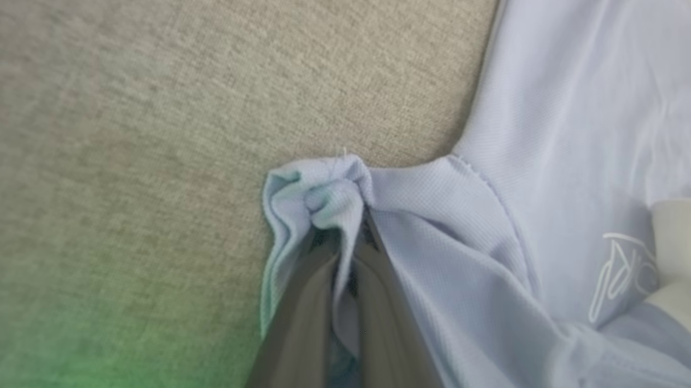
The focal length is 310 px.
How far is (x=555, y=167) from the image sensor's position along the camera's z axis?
0.451 ft

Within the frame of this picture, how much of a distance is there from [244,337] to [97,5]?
0.273 ft

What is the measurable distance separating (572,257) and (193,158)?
0.546 feet

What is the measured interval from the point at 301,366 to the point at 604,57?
0.19 m

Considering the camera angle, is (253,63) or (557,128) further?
(557,128)

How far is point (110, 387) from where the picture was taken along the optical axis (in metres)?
0.07

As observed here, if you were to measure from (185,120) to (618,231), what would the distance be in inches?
8.00

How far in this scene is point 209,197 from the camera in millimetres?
71

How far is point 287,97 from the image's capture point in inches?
2.99

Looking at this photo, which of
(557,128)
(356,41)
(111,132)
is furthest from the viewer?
(557,128)

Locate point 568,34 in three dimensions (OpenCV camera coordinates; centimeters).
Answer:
(9.6, -6.9, 13.1)

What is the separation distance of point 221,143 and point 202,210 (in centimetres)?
1.6

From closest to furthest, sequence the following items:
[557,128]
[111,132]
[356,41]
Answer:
[111,132], [356,41], [557,128]

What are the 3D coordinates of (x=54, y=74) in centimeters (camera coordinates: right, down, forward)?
(-5.9, -2.4, 5.7)

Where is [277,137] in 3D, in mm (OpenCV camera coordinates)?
(-17, -14, 76)

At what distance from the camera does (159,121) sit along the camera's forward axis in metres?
0.07

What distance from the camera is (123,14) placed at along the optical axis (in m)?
0.06

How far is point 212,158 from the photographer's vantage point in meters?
0.07

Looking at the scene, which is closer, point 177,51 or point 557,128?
point 177,51

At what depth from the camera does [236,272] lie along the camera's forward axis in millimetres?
75

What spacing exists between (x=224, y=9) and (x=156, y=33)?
16 millimetres

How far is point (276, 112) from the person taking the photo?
7.5 cm
